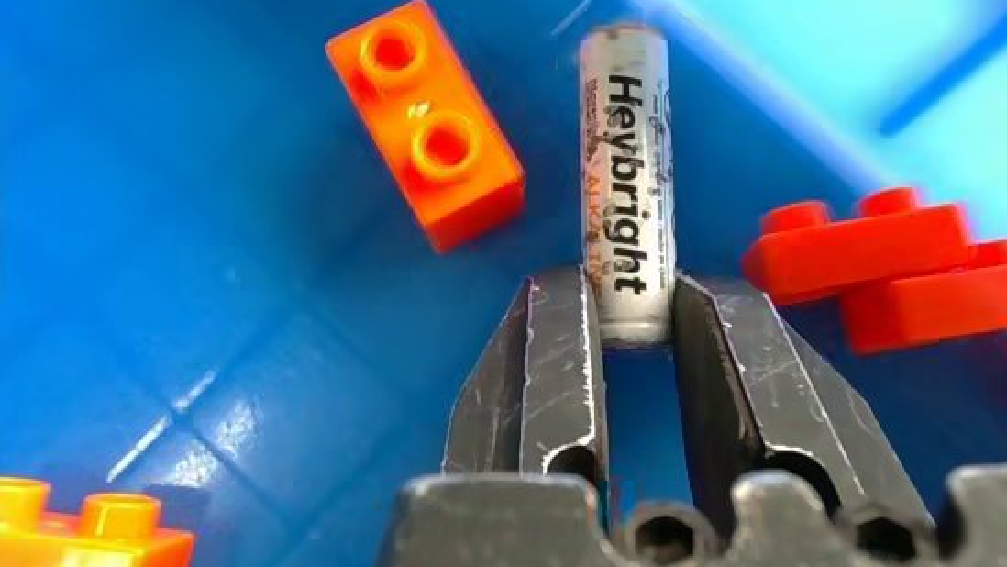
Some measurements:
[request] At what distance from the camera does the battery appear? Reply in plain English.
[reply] Somewhere near 0.102 m.
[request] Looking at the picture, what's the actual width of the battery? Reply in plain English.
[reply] I'd put it at 0.013 m.
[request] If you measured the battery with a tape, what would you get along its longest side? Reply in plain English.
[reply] It's about 0.047 m long.
